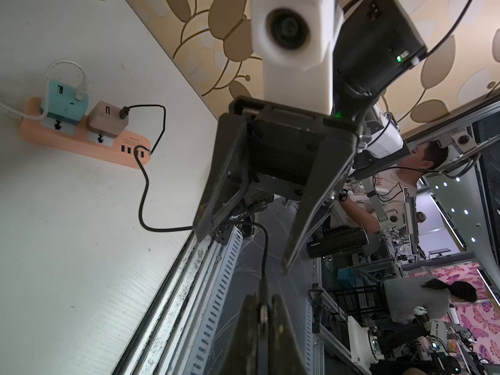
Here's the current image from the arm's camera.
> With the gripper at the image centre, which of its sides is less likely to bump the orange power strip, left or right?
Right.
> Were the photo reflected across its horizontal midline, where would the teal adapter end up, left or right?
Left.
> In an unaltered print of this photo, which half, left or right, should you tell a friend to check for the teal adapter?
Left.
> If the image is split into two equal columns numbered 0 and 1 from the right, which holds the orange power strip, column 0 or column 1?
Column 1.
